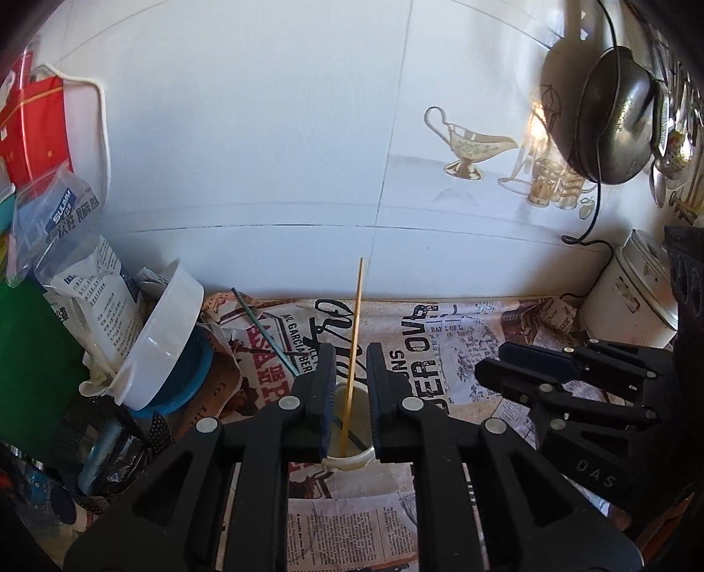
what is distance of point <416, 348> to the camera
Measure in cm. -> About 41.1 cm.
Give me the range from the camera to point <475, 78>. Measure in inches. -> About 8.2 in.
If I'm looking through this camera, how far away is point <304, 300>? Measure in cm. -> About 36.5 cm.
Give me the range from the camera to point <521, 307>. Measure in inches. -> About 17.2 in.
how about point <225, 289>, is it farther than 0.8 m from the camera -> No.
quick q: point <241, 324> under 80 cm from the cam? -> Yes.
